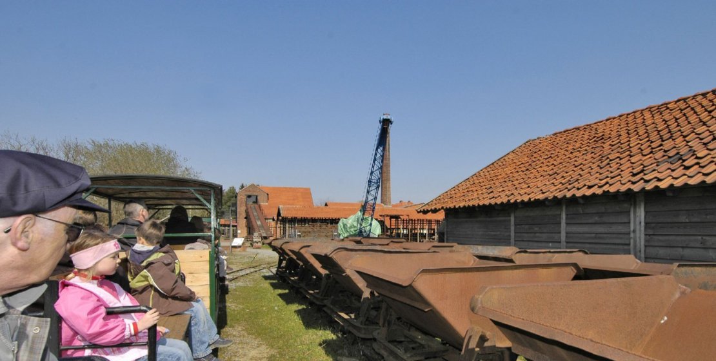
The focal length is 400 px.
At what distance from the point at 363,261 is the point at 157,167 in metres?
21.0

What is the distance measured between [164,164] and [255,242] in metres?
13.2

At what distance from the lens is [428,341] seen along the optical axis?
4402 mm

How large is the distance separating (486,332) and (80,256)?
3208 mm

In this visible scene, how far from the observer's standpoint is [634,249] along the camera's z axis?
730 centimetres

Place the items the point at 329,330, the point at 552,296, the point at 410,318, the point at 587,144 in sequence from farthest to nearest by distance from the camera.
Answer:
1. the point at 587,144
2. the point at 329,330
3. the point at 410,318
4. the point at 552,296

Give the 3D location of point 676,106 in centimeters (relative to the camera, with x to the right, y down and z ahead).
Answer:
(794, -186, 991)

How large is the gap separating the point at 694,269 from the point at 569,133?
10.7 m

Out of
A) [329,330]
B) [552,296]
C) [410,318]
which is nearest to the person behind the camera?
[552,296]

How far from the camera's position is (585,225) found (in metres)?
8.35

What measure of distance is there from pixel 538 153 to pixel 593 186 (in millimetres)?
5282

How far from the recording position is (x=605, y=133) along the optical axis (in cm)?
1092

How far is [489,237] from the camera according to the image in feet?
37.8

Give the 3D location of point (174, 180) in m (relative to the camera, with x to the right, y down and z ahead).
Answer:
(-2.70, 0.00, 5.85)

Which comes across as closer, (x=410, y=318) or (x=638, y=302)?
(x=638, y=302)

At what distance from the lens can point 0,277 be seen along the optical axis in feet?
4.19

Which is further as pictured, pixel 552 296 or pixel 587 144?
pixel 587 144

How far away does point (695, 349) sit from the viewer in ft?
9.36

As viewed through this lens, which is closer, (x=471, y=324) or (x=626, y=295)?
(x=626, y=295)

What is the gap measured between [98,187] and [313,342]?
3887mm

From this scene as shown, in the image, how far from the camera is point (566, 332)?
2.05 m

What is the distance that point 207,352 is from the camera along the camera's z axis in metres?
4.73

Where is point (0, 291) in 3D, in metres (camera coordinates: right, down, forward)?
(-1.18, 0.37, 1.31)
